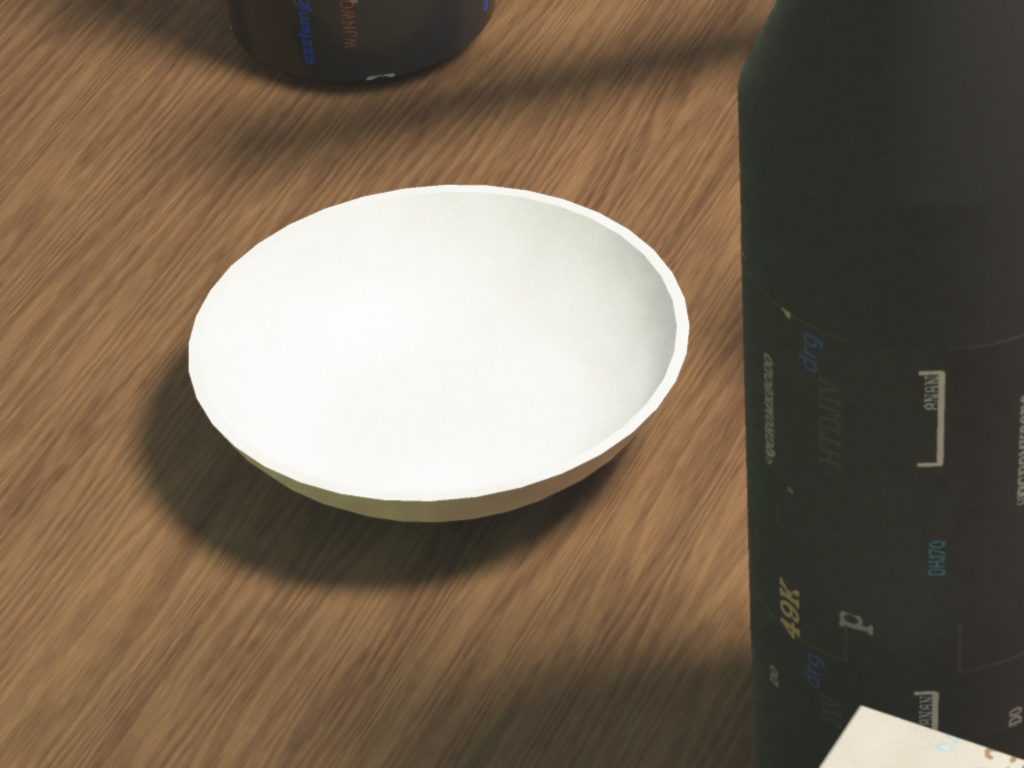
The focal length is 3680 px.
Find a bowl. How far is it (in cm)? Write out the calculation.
Location: (439, 350)
Opposite edges: (189, 353), (685, 353)
Apparent size = 685 - 189 = 496 px
Real size ≈ 12.5 cm
Distance = focal length * real size / apparent size = 3680 * 12.5 / 496 = 92.7 cm
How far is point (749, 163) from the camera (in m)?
0.731
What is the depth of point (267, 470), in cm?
89.8
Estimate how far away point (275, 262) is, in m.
0.964
